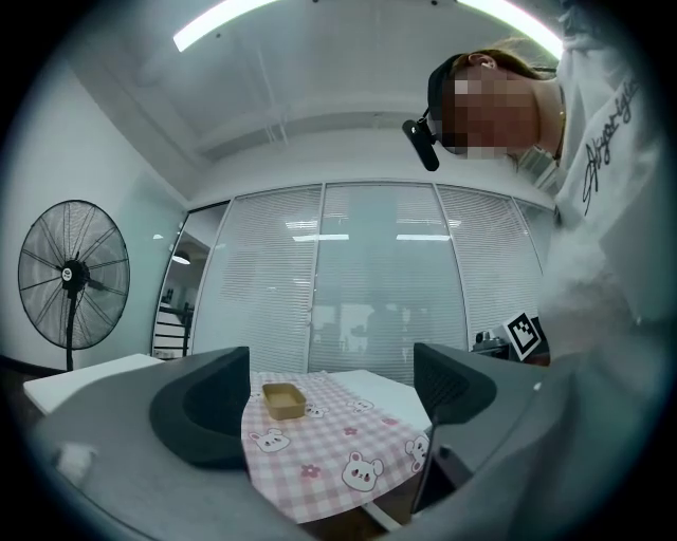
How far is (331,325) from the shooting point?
101.9cm

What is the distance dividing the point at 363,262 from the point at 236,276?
107.3 cm

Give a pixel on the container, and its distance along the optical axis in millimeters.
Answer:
(282, 399), 433 millimeters

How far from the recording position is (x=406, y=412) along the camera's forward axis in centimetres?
37.8

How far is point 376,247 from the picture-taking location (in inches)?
46.52

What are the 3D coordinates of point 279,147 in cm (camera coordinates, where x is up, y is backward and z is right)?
(172.6, -184.4, -83.3)

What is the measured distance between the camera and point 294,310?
1086 mm

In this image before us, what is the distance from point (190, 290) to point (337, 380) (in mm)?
2331

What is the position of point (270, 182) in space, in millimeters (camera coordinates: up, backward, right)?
(987, -1583, -773)

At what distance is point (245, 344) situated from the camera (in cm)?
103.1

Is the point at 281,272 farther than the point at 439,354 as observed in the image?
Yes

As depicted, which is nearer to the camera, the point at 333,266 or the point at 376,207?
the point at 333,266

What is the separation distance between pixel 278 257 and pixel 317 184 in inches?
32.78

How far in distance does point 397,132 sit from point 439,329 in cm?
241.2

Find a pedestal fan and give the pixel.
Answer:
[73, 278]

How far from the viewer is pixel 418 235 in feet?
3.884

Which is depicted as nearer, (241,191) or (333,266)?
(333,266)

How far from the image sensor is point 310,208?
1.396 m

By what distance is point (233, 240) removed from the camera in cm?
138.6
